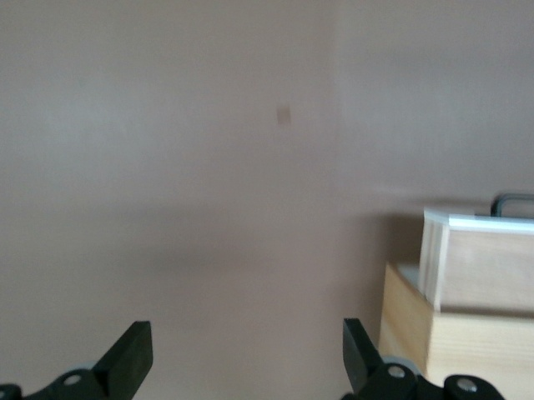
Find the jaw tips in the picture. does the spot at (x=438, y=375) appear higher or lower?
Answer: lower
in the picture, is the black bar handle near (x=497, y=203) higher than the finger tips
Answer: yes
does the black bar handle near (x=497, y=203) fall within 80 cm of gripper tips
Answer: yes
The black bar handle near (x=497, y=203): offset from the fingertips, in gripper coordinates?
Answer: 31.6 cm right; 3.8 cm up; 27.1 cm forward
